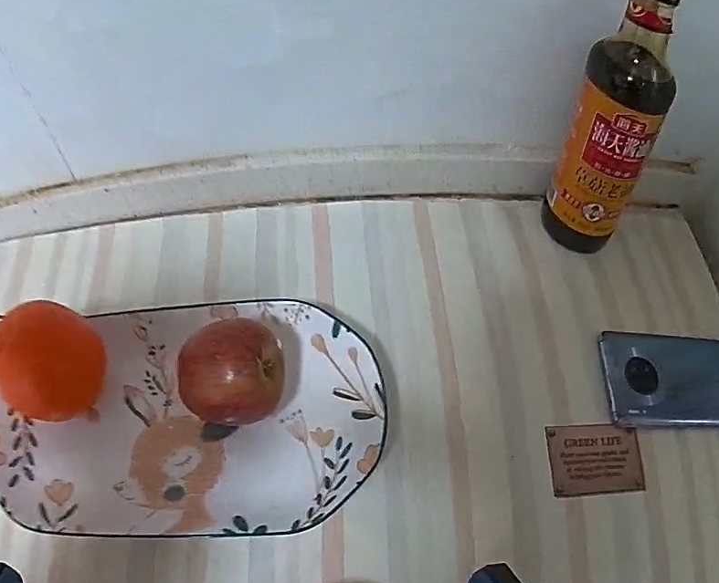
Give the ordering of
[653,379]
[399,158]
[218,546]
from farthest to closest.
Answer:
[399,158] > [653,379] > [218,546]

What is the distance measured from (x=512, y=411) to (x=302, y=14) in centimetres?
29.6

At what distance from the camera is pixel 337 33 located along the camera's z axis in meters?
0.358

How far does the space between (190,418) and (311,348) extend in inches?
3.69

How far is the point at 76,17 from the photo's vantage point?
308 millimetres

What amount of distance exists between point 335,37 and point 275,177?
0.439 ft

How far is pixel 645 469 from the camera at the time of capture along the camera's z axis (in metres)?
0.353

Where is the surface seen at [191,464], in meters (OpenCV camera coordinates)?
(-0.106, 0.109, 0.336)

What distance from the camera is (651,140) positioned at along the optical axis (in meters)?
0.350

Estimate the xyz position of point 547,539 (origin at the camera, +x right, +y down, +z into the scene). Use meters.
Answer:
(0.127, 0.150, 0.325)

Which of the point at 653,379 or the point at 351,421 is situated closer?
the point at 351,421

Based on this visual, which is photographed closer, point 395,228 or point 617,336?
point 617,336

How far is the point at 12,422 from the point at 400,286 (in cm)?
30.2

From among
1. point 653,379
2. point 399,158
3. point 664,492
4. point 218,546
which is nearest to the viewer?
point 218,546

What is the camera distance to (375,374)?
352mm

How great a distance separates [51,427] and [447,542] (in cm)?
28.0

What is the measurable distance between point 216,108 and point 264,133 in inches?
1.72

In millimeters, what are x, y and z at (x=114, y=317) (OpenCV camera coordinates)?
(-172, 14, 374)

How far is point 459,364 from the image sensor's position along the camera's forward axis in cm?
39.2

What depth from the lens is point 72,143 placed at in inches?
15.70

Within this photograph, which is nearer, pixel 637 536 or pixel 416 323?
pixel 637 536

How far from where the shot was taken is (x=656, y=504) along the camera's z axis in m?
0.338

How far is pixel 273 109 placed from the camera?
40.8cm
